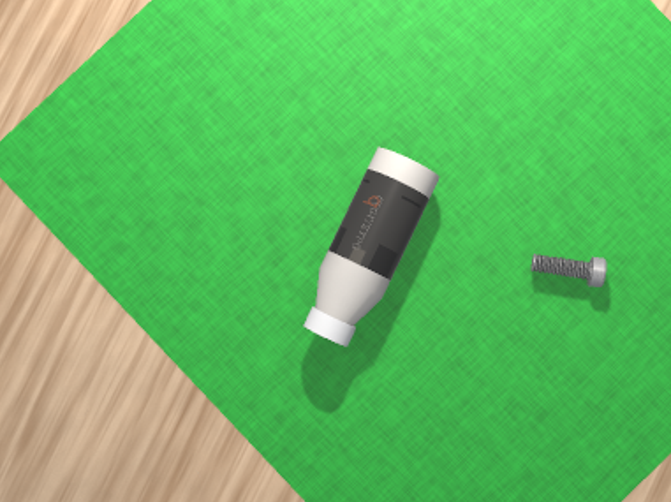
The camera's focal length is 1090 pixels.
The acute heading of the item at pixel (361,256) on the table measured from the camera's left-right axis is 64 deg.
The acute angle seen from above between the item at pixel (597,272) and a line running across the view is 9 deg.
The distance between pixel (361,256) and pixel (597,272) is 0.149 metres.
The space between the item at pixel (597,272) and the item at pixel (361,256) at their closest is 0.075 metres.
